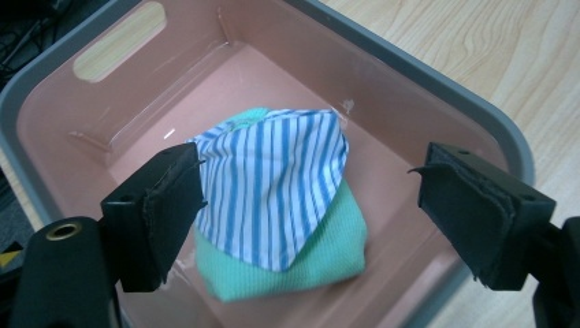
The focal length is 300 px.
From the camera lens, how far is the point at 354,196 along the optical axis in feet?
0.715

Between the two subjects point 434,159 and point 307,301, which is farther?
point 307,301

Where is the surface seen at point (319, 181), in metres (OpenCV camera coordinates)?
(0.020, 0.011, 0.188)

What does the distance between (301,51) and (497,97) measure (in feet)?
0.517

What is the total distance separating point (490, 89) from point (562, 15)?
3.80 inches

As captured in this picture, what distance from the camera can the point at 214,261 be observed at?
0.165 meters

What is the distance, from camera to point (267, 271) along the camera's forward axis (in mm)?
162

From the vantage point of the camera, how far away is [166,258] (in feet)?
0.256

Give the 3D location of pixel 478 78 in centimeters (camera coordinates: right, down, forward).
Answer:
(15.4, -6.9, 23.9)

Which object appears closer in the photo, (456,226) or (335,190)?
(456,226)

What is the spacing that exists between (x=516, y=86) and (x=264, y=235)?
0.228m

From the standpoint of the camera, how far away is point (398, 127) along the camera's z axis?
202mm

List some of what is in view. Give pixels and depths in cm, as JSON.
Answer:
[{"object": "green cloth", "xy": [315, 252], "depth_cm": 17.5}, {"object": "striped cloth", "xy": [274, 185], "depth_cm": 17.4}]

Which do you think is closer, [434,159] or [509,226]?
[509,226]

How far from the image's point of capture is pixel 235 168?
0.177 m

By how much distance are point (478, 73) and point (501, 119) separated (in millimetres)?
125

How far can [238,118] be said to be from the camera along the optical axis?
0.685 feet

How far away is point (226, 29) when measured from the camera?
10.87 inches
